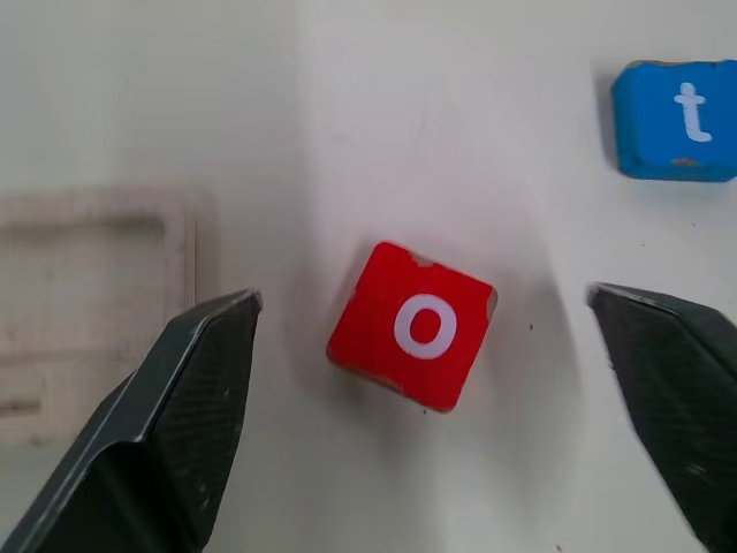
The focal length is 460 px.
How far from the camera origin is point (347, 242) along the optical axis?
114 millimetres

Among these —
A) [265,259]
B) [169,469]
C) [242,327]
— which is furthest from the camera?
[265,259]

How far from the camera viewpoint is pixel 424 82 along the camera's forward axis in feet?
0.42

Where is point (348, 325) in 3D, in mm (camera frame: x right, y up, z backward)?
(-3, -11, -101)

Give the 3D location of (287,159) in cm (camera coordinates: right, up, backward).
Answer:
(-2.0, 3.1, -11.9)

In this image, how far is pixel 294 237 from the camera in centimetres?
11.3

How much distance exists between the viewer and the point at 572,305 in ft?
0.37

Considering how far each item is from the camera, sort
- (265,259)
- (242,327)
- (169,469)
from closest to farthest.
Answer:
(169,469) → (242,327) → (265,259)

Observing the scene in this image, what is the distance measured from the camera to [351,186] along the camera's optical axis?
0.12m

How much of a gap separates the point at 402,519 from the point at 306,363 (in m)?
0.04

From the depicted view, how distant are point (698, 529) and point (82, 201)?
13.5 cm

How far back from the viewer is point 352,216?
4.57 inches

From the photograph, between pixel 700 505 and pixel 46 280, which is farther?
pixel 46 280

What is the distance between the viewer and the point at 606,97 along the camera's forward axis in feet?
0.41

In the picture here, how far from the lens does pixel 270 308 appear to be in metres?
0.11

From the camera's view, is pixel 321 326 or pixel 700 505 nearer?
pixel 700 505

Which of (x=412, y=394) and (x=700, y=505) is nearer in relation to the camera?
(x=700, y=505)

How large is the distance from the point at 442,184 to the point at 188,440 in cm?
8.6

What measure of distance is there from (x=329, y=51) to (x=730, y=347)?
11.5cm

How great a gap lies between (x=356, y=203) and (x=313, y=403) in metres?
0.05

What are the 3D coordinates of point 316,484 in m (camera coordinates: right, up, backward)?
(-0.010, -0.045, -0.097)

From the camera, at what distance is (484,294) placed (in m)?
0.10

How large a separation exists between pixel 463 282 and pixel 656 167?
0.06m
